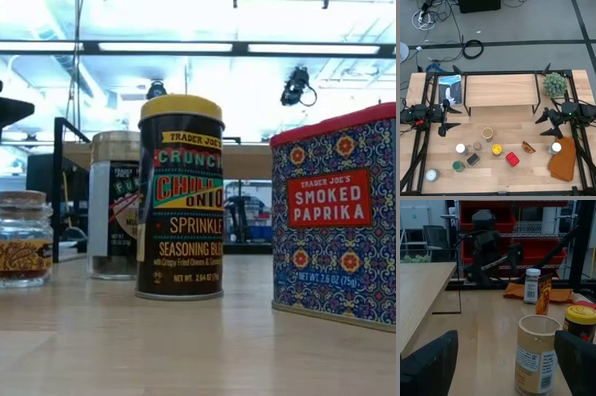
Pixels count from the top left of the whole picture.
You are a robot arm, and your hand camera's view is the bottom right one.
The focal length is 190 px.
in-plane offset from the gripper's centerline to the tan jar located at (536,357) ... right 5 cm; down 9 cm
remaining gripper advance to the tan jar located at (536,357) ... 11 cm
